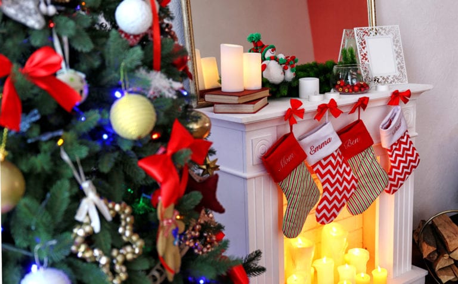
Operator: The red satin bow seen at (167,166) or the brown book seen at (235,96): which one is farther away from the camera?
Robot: The brown book
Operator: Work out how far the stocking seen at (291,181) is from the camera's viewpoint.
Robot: 282.5 cm
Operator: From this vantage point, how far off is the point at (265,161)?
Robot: 273.3 cm
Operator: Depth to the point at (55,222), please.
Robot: 184.4 cm
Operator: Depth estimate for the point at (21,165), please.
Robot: 184.3 cm
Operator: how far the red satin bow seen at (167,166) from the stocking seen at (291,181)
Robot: 99.7 cm
